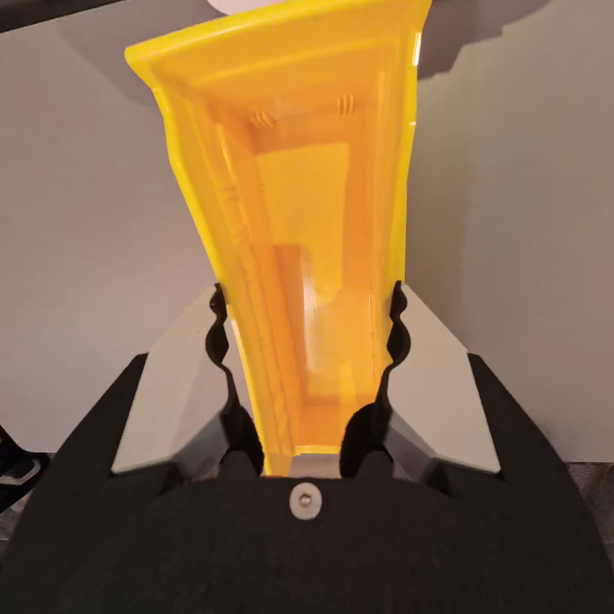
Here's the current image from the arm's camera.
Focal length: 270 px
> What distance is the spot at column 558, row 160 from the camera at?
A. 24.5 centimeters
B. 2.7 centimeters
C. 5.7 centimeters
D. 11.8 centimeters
A
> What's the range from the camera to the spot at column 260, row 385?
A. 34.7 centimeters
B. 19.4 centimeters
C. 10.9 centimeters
B
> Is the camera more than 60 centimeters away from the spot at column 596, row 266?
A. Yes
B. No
B
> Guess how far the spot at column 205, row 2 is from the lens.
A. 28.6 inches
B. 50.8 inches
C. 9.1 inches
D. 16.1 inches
C
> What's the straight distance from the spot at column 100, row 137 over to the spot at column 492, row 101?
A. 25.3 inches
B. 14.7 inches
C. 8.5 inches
B
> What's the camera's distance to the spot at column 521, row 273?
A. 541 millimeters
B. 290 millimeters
B
